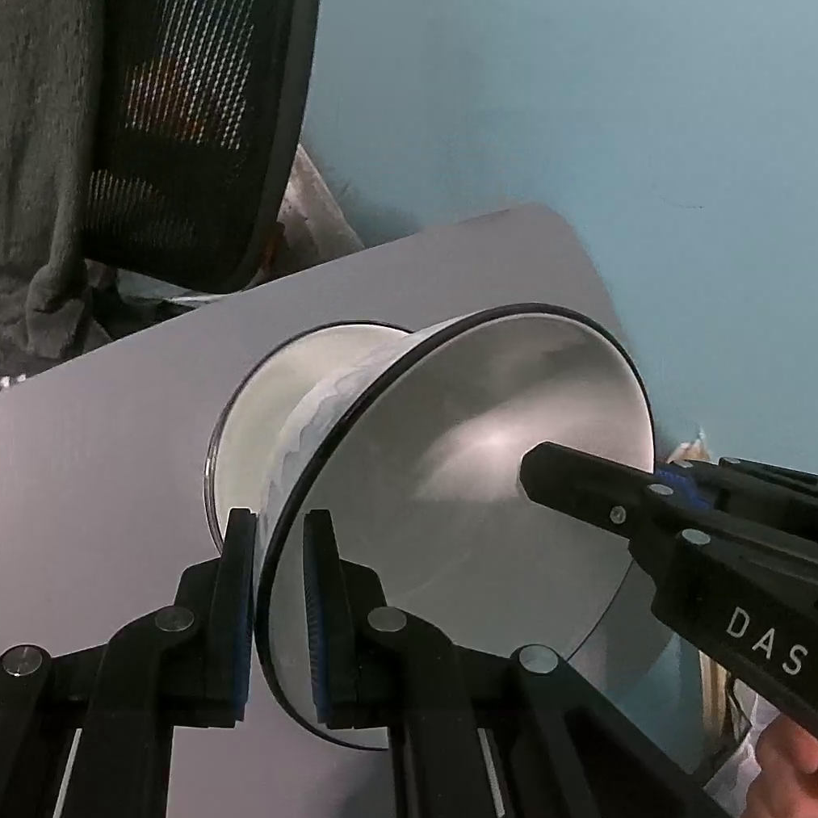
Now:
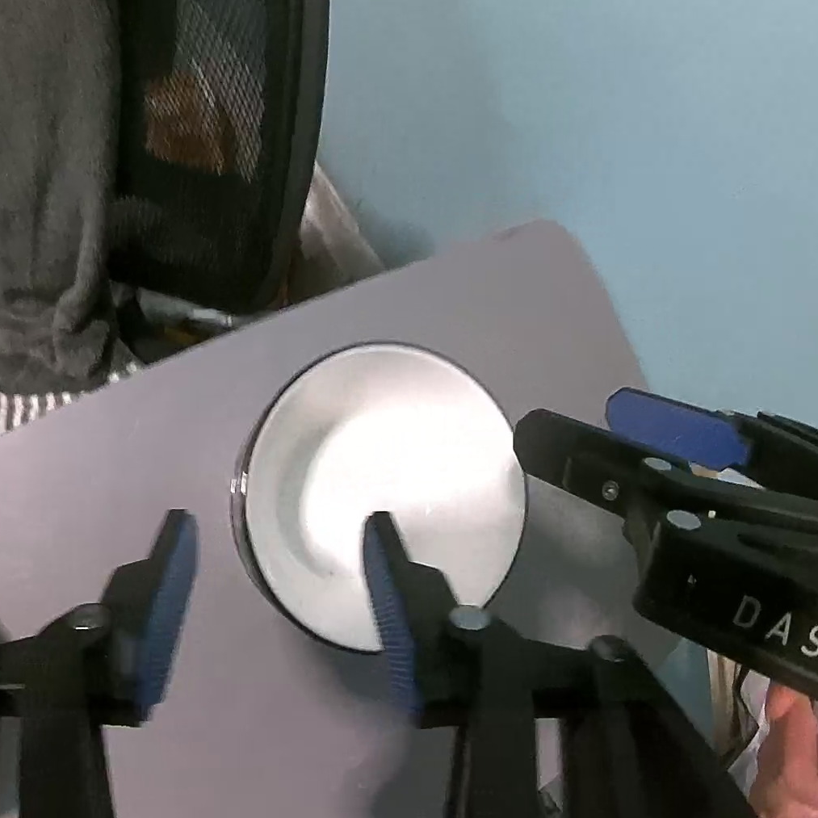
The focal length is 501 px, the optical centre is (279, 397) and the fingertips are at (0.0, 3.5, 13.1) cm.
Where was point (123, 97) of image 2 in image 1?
[104, 62]
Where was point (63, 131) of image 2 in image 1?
[40, 97]
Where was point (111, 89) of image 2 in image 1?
[92, 52]
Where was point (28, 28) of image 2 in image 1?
out of view
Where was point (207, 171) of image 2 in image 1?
[188, 141]
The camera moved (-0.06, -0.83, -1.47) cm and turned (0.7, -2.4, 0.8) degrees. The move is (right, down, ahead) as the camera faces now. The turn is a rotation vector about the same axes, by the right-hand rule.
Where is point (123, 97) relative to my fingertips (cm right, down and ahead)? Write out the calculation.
Same point in image 1: (104, 62)
Lens distortion: too large to triangulate
Depth by eye ≈ 23.6 cm
Right of the camera ≈ -8.8 cm
Down from the camera ≈ -17.0 cm
Offset = (right, down, depth) - fingertips = (-8.8, -17.0, 23.6) - (0.0, 3.5, 13.1) = (-8.8, -20.5, 10.5) cm
Is that point where the fingertips would close? no
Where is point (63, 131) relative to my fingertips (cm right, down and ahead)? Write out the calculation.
Same point in image 1: (40, 97)
Lens distortion: too large to triangulate
Depth by eye ≈ 24.4 cm
Right of the camera ≈ -12.7 cm
Down from the camera ≈ -15.6 cm
Offset = (right, down, depth) - fingertips = (-12.7, -15.6, 24.4) - (0.0, 3.5, 13.1) = (-12.7, -19.1, 11.3) cm
Is that point where the fingertips would close? no
